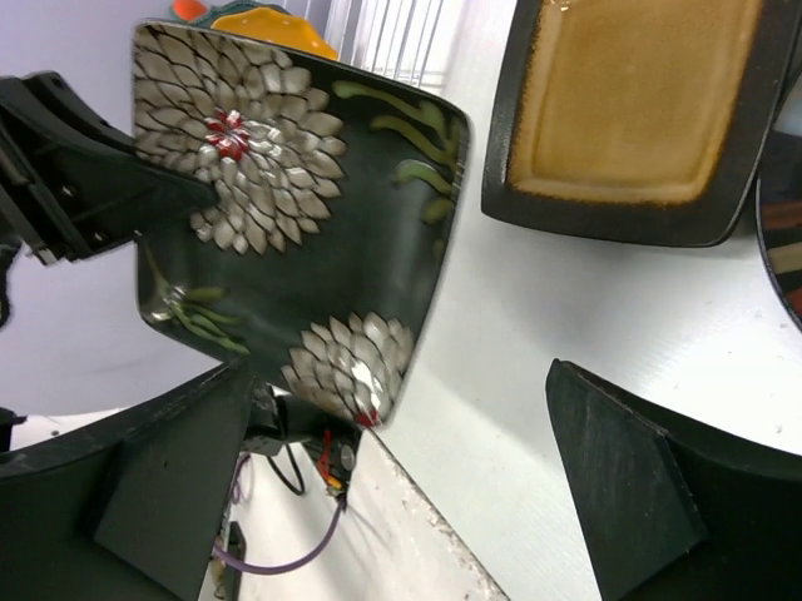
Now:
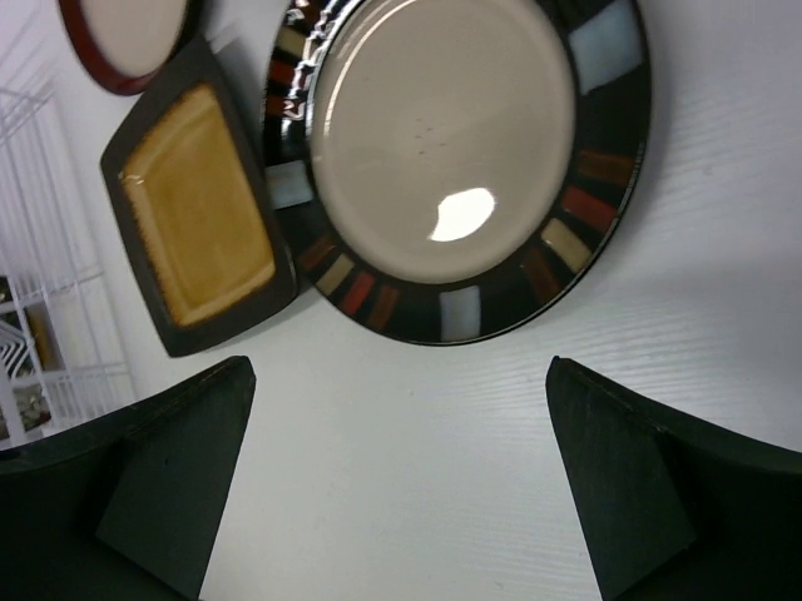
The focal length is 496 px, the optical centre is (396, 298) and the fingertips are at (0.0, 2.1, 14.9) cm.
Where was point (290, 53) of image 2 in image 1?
out of view
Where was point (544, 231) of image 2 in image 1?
out of view
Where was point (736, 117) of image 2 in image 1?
out of view
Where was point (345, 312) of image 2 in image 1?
[789, 308]
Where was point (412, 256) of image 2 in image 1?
out of view
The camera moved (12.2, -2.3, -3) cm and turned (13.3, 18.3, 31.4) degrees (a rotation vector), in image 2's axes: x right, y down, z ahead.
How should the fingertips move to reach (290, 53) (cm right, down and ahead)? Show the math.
Same point in image 1: out of view, so can't triangulate
Estimated depth ≈ 28.6 cm
Right of the camera ≈ -6.2 cm
Down from the camera ≈ -14.3 cm
From the fingertips = (right, down, depth) - fingertips = (-6.2, -14.3, 28.6) - (0.0, 2.1, 14.9) = (-6.2, -16.4, 13.7) cm
Would the fingertips close on that exact spot? no
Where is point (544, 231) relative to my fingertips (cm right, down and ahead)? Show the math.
Same point in image 1: out of view, so can't triangulate
Estimated depth ≈ 22.9 cm
Right of the camera = (x - centre x) · depth / focal length = (544 - 396) · 22.9 / 496 = 6.8 cm
Down from the camera = (y - centre y) · depth / focal length = (231 - 298) · 22.9 / 496 = -3.1 cm
From the fingertips = (right, down, depth) - fingertips = (6.8, -3.1, 22.9) - (0.0, 2.1, 14.9) = (6.8, -5.2, 8.0) cm
Would the fingertips close on that exact spot? no
